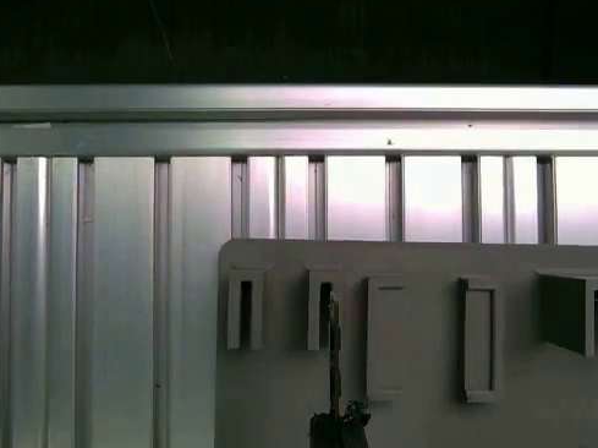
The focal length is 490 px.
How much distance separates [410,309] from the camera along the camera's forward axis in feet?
0.779

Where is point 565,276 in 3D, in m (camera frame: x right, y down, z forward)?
(0.122, 0.024, 0.219)

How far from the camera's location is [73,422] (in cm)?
24.3

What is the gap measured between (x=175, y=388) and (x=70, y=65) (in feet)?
3.262

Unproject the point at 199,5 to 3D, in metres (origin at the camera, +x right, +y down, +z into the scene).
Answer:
(-0.212, -0.468, 1.039)

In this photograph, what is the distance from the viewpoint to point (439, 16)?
3.396ft

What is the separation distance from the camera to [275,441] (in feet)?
0.779

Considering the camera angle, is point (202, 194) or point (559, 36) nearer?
point (202, 194)

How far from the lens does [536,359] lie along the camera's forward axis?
237 millimetres

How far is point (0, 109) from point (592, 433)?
34.1 cm

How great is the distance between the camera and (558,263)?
239mm

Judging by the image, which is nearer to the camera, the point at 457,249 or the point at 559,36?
the point at 457,249

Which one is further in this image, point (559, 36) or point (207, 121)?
point (559, 36)

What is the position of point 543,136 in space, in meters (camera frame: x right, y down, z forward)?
(0.127, -0.045, 0.249)

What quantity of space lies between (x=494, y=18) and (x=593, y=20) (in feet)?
0.716

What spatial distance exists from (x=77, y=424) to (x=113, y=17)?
1007mm

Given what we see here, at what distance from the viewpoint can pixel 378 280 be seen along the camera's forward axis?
0.230 metres

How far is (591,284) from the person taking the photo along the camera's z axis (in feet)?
0.658

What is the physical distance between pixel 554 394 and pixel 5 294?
0.280 meters

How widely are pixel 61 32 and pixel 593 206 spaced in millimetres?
1108

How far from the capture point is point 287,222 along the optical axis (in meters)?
0.247
